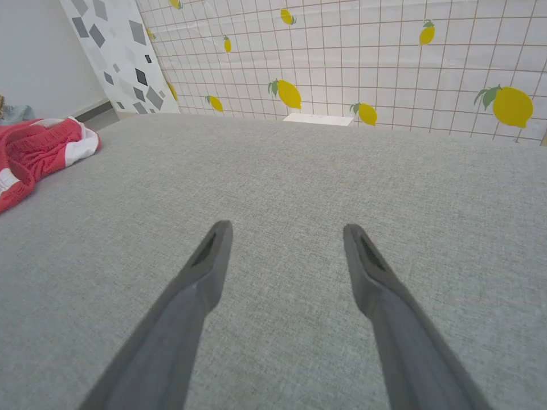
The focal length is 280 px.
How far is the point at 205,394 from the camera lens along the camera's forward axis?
129 millimetres

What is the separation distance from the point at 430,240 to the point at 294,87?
2.614ft

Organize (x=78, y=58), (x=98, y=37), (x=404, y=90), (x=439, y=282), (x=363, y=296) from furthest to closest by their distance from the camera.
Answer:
(x=78, y=58) > (x=98, y=37) > (x=404, y=90) > (x=439, y=282) > (x=363, y=296)

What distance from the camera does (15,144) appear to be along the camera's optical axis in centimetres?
33.3

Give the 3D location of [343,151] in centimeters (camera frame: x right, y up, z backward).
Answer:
(6.9, 5.2, -27.4)

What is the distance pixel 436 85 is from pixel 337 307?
71.2 centimetres

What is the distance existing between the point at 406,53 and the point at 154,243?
71.4 centimetres

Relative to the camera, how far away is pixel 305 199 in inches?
8.71

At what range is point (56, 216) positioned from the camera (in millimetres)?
270

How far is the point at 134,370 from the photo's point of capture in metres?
0.06

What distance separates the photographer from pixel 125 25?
1.07 meters

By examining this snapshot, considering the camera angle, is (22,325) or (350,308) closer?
(350,308)

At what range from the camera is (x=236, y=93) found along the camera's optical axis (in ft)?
3.29

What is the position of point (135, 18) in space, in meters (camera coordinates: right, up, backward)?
(-0.505, 0.687, -1.019)

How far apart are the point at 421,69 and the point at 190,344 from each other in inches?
30.86

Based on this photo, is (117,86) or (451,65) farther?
(117,86)

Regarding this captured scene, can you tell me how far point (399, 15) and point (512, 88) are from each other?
29.3 cm

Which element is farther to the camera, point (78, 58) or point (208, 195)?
point (78, 58)

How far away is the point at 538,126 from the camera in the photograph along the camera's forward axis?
600 millimetres

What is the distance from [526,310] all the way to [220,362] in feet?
0.49

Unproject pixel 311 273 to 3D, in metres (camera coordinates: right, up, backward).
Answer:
(0.022, -0.040, -0.166)

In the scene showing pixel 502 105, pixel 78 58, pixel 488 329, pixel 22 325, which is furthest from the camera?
pixel 78 58

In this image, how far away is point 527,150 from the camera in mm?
237
